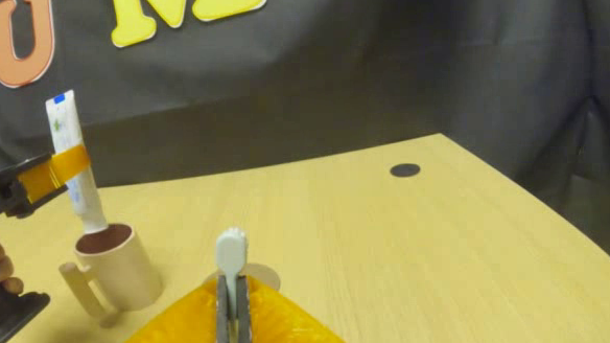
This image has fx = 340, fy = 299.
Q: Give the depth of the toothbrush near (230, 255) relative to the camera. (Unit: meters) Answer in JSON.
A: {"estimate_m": 0.139}
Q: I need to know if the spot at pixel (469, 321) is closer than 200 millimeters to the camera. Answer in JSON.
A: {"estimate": false}
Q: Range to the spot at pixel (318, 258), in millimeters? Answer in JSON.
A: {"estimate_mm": 389}
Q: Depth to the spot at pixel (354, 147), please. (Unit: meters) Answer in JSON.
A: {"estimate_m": 0.697}
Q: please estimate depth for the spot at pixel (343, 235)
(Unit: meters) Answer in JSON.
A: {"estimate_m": 0.428}
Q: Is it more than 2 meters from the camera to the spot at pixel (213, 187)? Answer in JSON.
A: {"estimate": false}
